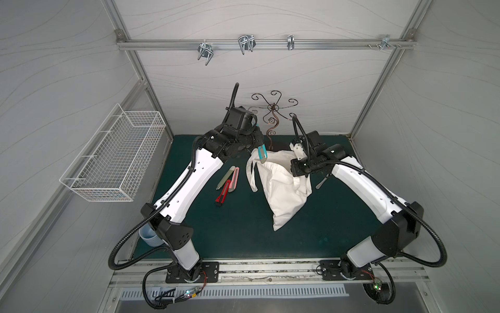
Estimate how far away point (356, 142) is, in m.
1.26
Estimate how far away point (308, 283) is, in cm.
73.6
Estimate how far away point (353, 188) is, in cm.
51.4
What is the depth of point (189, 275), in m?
0.65
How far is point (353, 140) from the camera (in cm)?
128.3
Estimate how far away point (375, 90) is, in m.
1.01
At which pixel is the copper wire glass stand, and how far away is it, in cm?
(272, 115), 95.5 cm
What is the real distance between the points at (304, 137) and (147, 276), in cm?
73.8
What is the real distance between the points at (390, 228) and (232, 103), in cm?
48.7
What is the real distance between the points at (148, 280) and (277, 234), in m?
0.52
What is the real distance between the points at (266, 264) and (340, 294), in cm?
29.2
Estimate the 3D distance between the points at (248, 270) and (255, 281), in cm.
4.6
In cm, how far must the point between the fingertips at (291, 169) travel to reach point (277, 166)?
8.9
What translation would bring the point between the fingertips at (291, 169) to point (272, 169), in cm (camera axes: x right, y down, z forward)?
-8.6, -0.6, -5.5
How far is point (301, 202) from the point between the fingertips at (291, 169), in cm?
15.4
